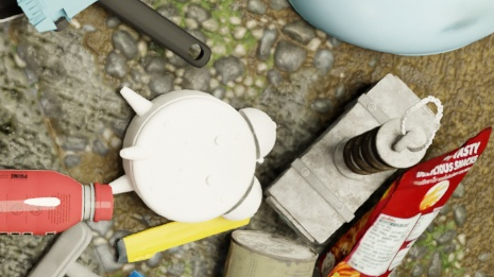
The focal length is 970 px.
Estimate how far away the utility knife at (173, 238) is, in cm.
99.7
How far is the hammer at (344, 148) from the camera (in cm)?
86.7
